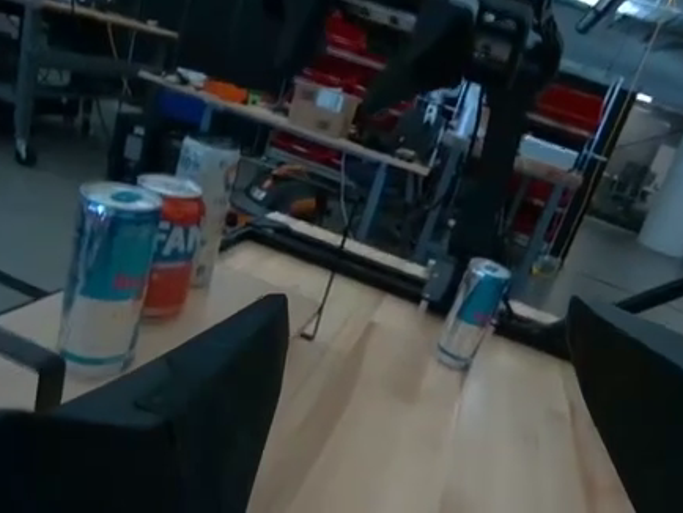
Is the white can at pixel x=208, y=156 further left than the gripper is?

yes

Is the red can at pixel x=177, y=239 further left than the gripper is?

yes

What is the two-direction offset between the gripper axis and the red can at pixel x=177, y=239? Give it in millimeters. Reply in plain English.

Aligning the claw with the red can at pixel x=177, y=239 in the gripper frame takes 194 mm left and 96 mm down.

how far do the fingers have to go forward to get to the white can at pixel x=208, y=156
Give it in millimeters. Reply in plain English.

The approach depth from the fingertips to the white can at pixel x=208, y=156 is about 394 mm.

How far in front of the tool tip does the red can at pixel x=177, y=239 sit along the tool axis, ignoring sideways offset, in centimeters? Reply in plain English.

For the fingertips to be even with the red can at pixel x=177, y=239, the arm must advance 30.7 cm.

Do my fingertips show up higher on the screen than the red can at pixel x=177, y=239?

No.

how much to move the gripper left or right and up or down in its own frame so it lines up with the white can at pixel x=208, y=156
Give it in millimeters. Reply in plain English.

The sideways and vertical offset from the gripper's axis to the white can at pixel x=208, y=156 is 190 mm left and 42 mm down.

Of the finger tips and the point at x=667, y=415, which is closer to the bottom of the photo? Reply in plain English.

The point at x=667, y=415 is nearer the bottom of the photo than the finger tips.

